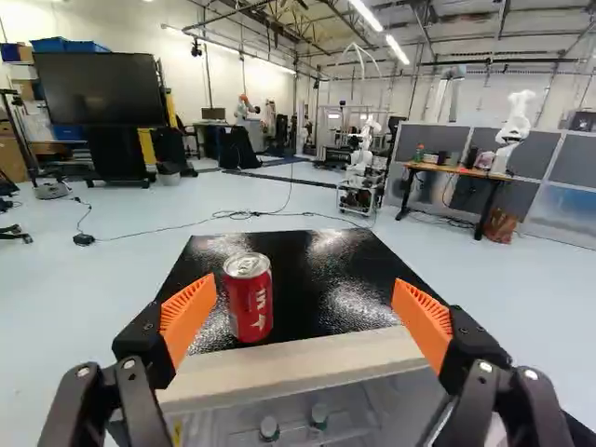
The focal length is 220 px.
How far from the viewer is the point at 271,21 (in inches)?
258.42

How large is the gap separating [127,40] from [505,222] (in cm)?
750.5

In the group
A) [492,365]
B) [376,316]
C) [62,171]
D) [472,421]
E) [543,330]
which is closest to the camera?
[472,421]

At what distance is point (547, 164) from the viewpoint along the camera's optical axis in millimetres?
2468

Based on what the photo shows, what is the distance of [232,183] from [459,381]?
14.747ft

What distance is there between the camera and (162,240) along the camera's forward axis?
2082 millimetres

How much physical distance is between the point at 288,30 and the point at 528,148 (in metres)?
7.71

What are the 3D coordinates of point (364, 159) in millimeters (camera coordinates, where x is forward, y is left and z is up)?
(2845, -727, 956)

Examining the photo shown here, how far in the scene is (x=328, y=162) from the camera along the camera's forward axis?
6185 mm

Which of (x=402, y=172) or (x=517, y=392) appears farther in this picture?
(x=402, y=172)

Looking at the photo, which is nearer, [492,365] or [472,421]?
[472,421]

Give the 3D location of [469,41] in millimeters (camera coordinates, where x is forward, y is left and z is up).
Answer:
(6313, -4745, 5674)

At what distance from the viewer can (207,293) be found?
0.16 meters

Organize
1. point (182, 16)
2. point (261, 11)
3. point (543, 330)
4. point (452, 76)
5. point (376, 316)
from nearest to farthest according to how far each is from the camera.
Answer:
point (376, 316) < point (543, 330) < point (452, 76) < point (182, 16) < point (261, 11)

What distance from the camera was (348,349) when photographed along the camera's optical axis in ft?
0.95

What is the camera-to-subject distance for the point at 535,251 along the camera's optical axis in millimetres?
2340

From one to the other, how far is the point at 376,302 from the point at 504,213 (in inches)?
117.08

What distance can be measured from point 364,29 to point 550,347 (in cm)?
829.2

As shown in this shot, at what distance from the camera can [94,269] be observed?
161.9cm

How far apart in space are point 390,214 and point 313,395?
3.12 metres

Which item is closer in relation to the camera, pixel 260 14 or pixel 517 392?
pixel 517 392

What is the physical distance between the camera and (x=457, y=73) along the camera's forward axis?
258.4 cm

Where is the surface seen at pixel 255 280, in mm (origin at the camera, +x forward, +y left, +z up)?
(299, 70, -62)
